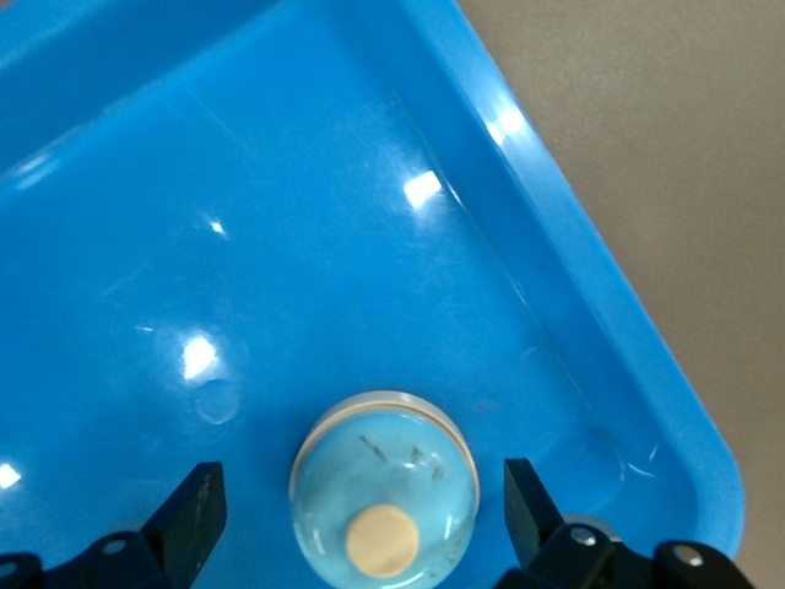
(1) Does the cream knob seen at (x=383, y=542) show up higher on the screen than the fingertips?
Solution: No.
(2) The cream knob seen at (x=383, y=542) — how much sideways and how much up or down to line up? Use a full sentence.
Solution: In its own frame, the gripper should go toward the cream knob seen at (x=383, y=542) by 0.7cm to the right and 0.8cm down.
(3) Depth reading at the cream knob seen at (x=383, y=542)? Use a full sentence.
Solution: The image puts the cream knob seen at (x=383, y=542) at a depth of 13.7cm.
